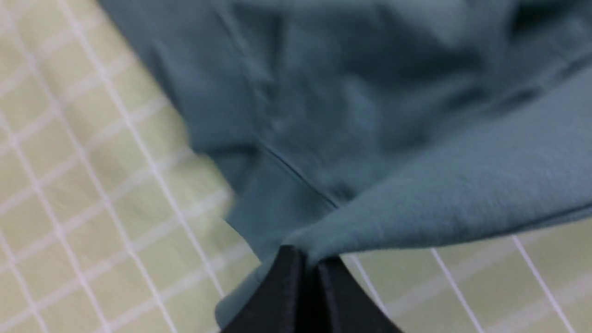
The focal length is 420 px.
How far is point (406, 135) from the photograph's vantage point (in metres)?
0.270

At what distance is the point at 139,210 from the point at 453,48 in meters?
0.240

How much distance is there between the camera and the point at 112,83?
31.2cm

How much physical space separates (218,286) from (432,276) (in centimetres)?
14.5

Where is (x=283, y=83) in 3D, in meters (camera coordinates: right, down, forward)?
(-0.010, -0.061, 0.286)

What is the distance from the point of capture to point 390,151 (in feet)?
0.891

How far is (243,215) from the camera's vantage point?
29.0cm

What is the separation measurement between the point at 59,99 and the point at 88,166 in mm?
57

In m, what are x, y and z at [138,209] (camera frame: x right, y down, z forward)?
(-0.117, 0.028, 0.306)

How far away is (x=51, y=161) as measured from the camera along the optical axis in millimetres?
321

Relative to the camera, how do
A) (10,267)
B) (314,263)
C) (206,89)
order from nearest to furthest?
(314,263)
(206,89)
(10,267)

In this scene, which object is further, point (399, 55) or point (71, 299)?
point (71, 299)

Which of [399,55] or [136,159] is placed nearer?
[399,55]

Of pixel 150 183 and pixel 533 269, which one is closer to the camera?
pixel 533 269

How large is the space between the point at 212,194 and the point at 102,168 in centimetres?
8.7

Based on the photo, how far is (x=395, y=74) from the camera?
27.0 centimetres

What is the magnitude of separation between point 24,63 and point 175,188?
0.160 meters

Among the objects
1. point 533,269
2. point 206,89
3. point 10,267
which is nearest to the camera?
point 533,269

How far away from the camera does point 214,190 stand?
0.298m

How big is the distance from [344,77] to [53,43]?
8.84 inches

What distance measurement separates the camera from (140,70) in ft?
1.012

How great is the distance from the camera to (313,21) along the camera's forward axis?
0.902 ft

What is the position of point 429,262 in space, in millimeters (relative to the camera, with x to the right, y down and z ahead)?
(85, 59, 270)
